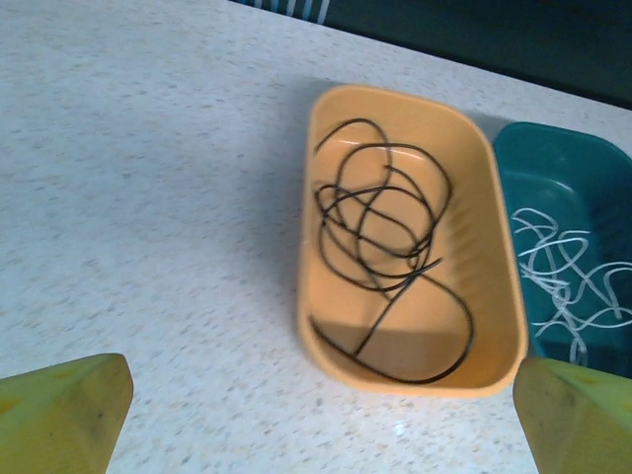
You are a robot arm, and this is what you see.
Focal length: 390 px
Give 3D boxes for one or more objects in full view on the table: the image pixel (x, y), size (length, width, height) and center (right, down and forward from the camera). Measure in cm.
1. orange plastic tray: [458, 329]; [24.0, 16.2, 6.6]; [6.3, -0.1, 31.2] cm

